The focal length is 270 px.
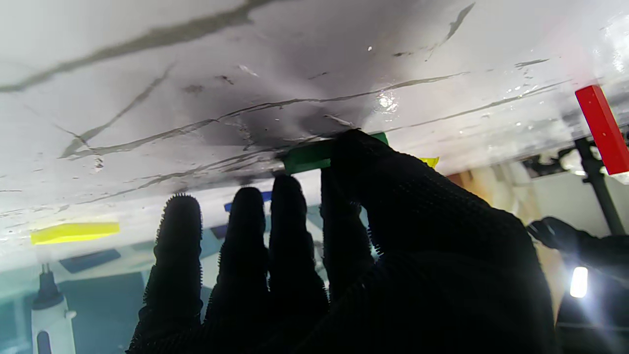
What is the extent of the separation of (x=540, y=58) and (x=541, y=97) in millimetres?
65

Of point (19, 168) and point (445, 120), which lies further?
point (445, 120)

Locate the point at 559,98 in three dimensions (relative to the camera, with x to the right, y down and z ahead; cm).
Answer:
(13.3, -4.1, 13.8)

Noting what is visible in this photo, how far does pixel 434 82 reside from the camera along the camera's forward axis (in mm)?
76

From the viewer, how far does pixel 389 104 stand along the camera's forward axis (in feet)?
0.277

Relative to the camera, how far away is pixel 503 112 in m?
0.138

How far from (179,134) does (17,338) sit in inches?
23.41

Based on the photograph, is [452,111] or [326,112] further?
[452,111]

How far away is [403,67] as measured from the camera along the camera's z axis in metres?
0.062

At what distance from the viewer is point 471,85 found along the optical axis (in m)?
0.085

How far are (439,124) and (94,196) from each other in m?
0.151

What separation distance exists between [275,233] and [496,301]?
0.082 meters

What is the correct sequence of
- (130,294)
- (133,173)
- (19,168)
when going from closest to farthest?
(19,168)
(133,173)
(130,294)

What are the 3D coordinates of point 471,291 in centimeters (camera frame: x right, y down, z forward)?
(2.7, 1.9, 4.3)

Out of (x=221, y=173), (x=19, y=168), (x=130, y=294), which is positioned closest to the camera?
(x=19, y=168)

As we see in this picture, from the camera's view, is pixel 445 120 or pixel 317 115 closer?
pixel 317 115

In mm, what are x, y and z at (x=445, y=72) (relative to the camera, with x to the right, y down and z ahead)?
(37, -28, 71)

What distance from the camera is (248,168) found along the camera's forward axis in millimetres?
120

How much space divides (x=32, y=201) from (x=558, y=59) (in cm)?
17.9

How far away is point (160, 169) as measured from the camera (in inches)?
3.61

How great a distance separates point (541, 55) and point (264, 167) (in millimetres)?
102

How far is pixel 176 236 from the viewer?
0.104 metres

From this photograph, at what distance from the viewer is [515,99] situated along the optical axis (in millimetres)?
117
